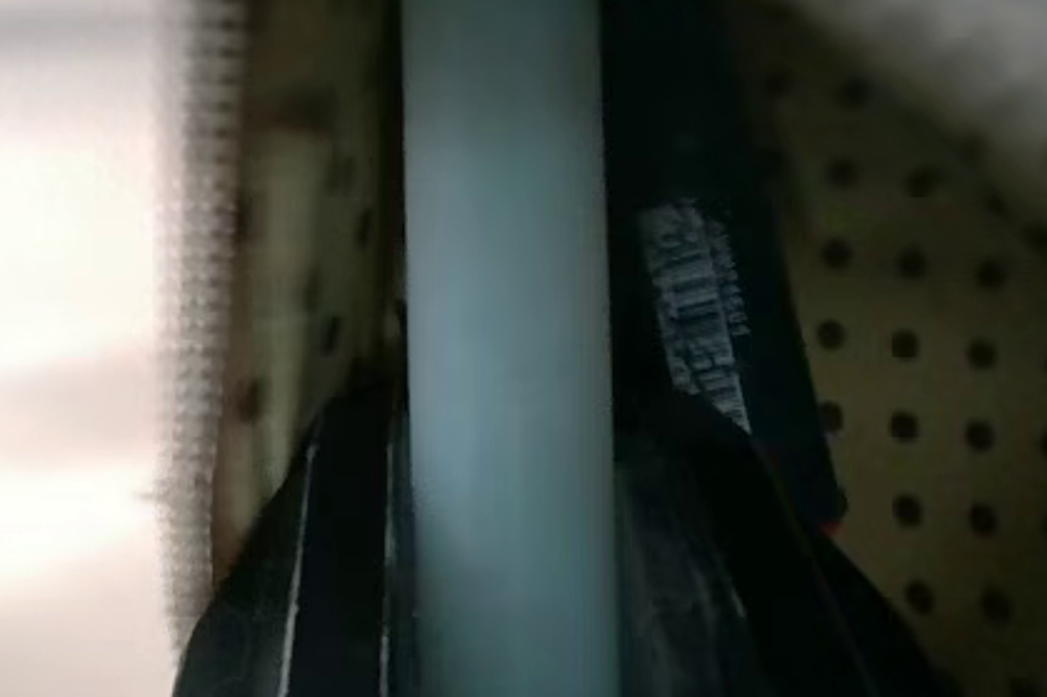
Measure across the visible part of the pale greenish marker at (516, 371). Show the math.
Physical size ≈ 1.5 cm
Endpoints: (411, 375), (608, 369)
Size in pixels = √((608 - 411)² + (375 - 369)²) = 197 px
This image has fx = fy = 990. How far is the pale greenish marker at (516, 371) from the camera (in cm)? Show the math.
Depth = focal length × physical size / size in pixels = 990 × 1.5 / 197 = 7.5 cm
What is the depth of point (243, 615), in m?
0.06
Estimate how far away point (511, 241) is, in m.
0.07
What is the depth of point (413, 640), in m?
0.07
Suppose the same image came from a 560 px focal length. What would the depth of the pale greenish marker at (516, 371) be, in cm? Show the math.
Depth = focal length × physical size / size in pixels = 560 × 1.5 / 197 = 4.3 cm
